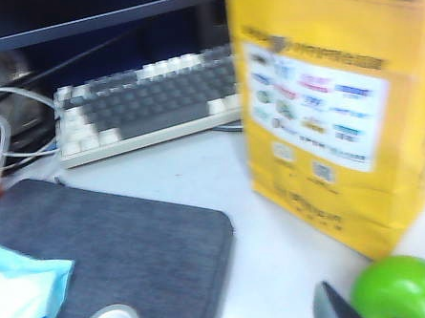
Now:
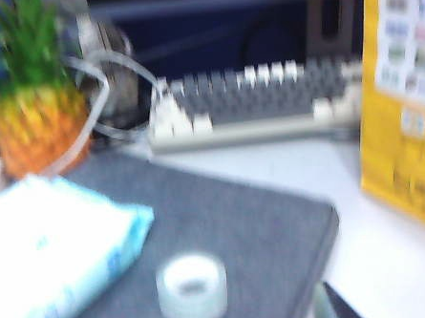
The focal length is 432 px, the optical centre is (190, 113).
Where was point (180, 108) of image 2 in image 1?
[85, 123]
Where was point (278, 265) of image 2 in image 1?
[184, 294]
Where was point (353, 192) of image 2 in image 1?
[246, 192]
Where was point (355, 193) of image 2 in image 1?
[247, 193]
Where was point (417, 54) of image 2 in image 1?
[278, 102]
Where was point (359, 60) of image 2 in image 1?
hidden
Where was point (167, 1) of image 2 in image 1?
[51, 30]
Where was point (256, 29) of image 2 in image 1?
[149, 21]
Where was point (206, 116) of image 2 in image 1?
[112, 130]
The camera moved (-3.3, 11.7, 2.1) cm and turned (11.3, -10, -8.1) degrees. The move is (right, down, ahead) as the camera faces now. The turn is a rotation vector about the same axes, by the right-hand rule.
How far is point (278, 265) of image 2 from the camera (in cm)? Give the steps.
Same point in image 1: (184, 294)
Lens distortion: small
With the camera's turn undone = (184, 294) rotated by (-11.3, 10, 8.1) degrees = (228, 409)
Parallax in y = 409 - 265 = 144 px
Pixels from centre = 409 - 113 = 296 px
Depth = (focal length * move down - pixels from centre * move ahead) / parallax = (432 * 11.7 - 296 * 2.1) / 144 = (5054.4 - 621.6) / 144 = 4432.8 / 144 = 30.8 cm
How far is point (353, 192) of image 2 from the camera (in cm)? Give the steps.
Same point in image 1: (246, 192)
Lens distortion: small
With the camera's turn undone = (246, 192) rotated by (-11.3, 10, 8.1) degrees = (312, 303)
Parallax in y = 303 - 192 = 111 px
Pixels from centre = 303 - 113 = 190 px
Depth = (focal length * move down - pixels from centre * move ahead) / parallax = (432 * 11.7 - 190 * 2.1) / 111 = (5054.4 - 399) / 111 = 4655.4 / 111 = 41.9 cm
